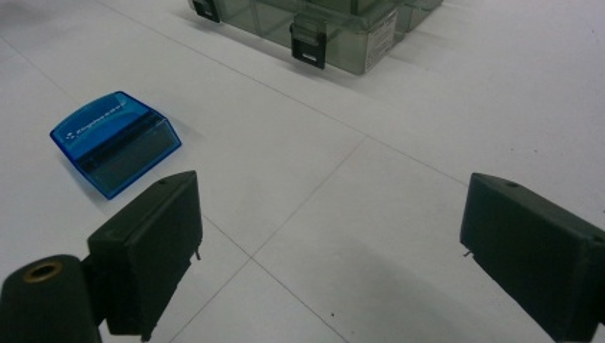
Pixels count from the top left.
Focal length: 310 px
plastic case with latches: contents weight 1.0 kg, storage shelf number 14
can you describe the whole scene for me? a pale flat surface with thin dark lines crossing it has a see-through blue plastic item on the left. at the top is part of a greenish clear plastic case with black latches. two dark gripper fingers come in from the left and right edges, with nothing between them.
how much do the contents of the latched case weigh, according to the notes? the contents weigh 1.0 kg.
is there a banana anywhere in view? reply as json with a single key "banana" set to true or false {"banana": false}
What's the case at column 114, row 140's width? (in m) 0.05
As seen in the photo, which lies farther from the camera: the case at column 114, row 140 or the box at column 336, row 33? box
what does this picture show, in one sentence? it shows an open gripper over a pale lined surface, with a small translucent blue plastic item and part of a clear greenish case nearby.
